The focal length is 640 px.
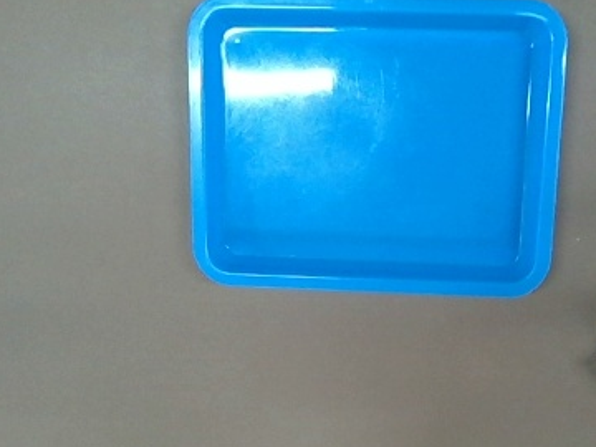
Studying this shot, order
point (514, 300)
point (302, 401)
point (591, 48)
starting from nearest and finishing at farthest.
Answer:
point (591, 48)
point (514, 300)
point (302, 401)

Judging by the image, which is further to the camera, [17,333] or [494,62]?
[17,333]

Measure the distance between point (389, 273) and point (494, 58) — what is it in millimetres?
221

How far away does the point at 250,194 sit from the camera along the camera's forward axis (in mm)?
633

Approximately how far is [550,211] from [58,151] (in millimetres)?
473

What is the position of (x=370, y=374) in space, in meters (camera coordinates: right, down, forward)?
(0.073, 0.154, 0.641)

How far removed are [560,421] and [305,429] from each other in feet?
0.859

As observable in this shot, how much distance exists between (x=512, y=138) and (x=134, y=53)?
36.2cm

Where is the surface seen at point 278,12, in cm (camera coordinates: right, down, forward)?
(-1.5, -18.6, 58.0)

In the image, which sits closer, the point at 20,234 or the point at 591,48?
the point at 591,48

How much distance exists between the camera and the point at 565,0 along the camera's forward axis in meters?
0.555

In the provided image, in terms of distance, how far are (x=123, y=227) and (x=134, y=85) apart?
13.8 centimetres

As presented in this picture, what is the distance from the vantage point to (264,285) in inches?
24.35

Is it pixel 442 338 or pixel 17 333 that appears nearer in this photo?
pixel 442 338

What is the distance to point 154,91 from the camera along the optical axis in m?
0.634

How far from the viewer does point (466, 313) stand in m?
0.614

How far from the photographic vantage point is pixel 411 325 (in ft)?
2.053

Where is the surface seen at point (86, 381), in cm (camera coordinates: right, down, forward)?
(-21.8, 16.6, 69.5)

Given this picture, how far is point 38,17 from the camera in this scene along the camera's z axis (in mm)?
641

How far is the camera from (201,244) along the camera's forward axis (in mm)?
619

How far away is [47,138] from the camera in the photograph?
65.9cm

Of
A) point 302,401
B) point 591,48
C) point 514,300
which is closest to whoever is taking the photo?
point 591,48

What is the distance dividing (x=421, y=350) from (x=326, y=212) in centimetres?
16.6
